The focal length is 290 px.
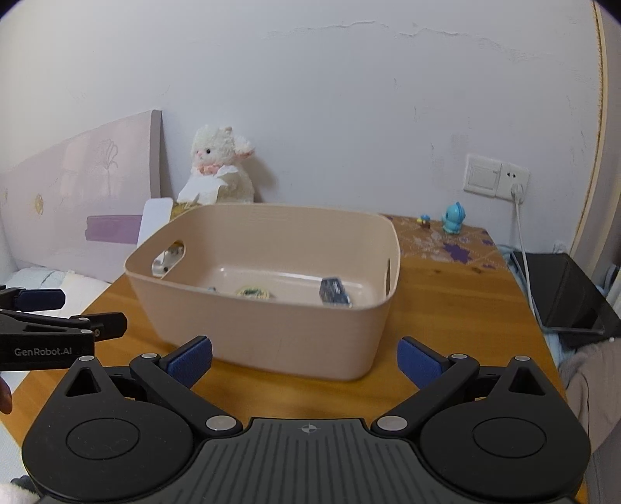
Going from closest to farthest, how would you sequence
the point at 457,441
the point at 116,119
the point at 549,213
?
the point at 457,441 → the point at 549,213 → the point at 116,119

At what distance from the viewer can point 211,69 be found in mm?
564

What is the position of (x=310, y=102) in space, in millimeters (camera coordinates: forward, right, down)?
(575, 8, -380)

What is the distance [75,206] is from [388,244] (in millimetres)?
1050

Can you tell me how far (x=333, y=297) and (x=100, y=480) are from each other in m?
0.320

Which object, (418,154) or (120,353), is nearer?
(120,353)

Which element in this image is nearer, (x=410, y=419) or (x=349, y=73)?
(x=410, y=419)

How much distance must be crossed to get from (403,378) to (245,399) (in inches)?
6.81

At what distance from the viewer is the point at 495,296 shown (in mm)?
408

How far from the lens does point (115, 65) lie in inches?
22.62

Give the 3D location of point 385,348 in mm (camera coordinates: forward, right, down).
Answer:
(336, 95, 92)

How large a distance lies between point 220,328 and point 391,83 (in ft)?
1.914

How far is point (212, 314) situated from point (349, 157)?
51.3 cm

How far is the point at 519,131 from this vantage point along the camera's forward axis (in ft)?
1.562

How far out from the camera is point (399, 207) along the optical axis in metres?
0.662

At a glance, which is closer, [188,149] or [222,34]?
[222,34]

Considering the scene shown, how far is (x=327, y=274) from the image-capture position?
43.8cm

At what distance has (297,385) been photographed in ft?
0.971

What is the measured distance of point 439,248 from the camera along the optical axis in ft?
1.766

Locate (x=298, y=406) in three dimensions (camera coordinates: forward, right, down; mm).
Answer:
(273, -9, 137)

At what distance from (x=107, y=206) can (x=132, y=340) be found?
2.067ft

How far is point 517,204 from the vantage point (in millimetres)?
543

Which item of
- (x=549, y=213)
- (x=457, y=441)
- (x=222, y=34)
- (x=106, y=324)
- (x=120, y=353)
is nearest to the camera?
(x=457, y=441)
